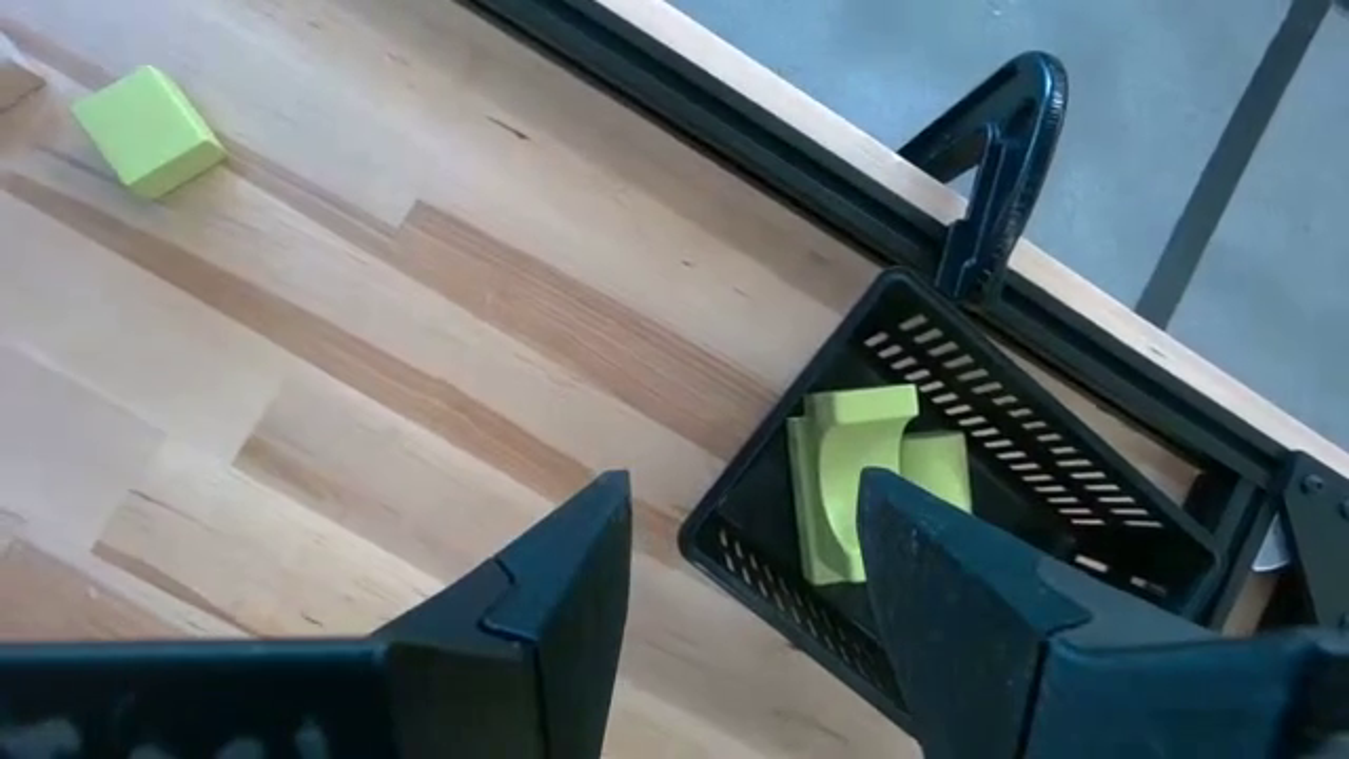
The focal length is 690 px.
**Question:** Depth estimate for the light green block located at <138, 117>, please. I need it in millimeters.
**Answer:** 223 mm

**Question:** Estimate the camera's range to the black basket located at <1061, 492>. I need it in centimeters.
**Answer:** 25.8 cm

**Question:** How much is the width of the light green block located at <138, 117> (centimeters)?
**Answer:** 3.1 cm

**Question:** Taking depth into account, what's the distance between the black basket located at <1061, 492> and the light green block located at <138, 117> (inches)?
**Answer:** 13.8 in

